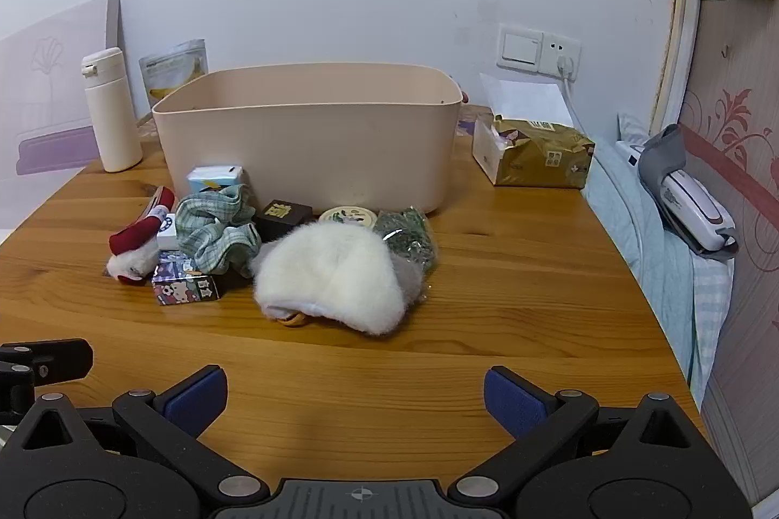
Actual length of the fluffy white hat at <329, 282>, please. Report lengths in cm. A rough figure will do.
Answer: 12 centimetres
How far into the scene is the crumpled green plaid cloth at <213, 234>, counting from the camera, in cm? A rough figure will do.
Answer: 28 centimetres
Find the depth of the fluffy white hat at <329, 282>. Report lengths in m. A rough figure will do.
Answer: 0.26 metres
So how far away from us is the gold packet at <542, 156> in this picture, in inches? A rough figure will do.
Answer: 17 inches
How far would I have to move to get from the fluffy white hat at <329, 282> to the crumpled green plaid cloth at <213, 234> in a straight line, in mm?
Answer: 96 millimetres
